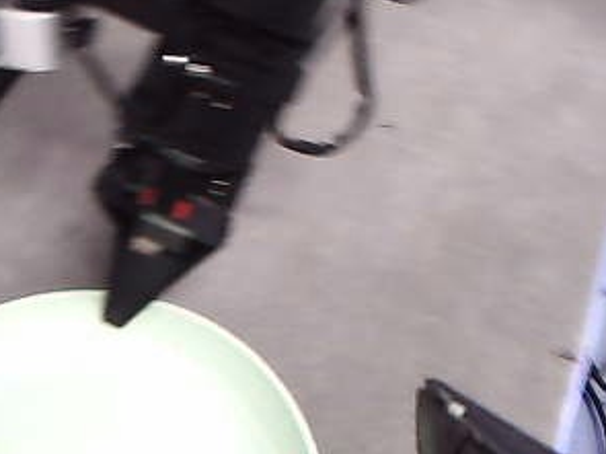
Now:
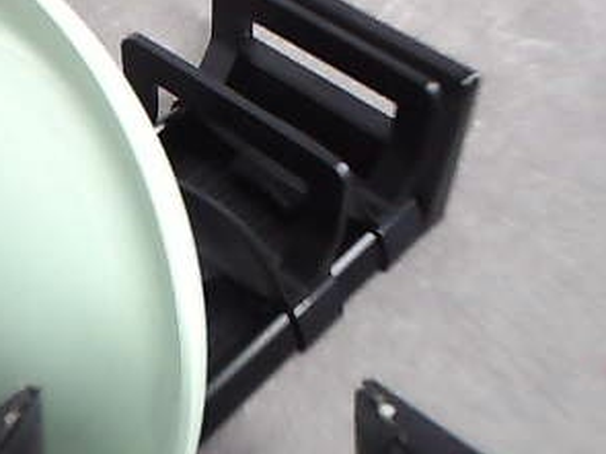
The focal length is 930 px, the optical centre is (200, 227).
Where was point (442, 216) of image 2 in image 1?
out of view
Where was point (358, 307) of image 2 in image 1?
hidden
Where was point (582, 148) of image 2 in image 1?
out of view
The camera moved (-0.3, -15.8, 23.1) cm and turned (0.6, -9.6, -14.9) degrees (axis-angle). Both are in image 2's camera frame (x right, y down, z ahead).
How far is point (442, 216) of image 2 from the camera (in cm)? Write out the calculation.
In image 1: out of view, so can't triangulate
Estimated depth ~ 38.0 cm
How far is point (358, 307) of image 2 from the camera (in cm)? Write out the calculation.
In image 1: hidden, so can't triangulate
Estimated depth ~ 35.8 cm
